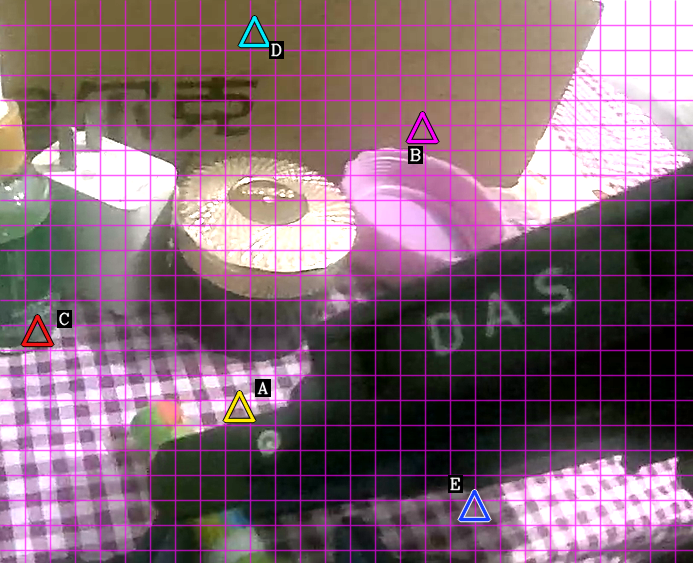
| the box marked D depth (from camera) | 8.4 inches |
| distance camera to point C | 7.2 inches |
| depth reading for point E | 7.5 inches |
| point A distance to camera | 7.7 inches |
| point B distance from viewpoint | 11.0 inches |
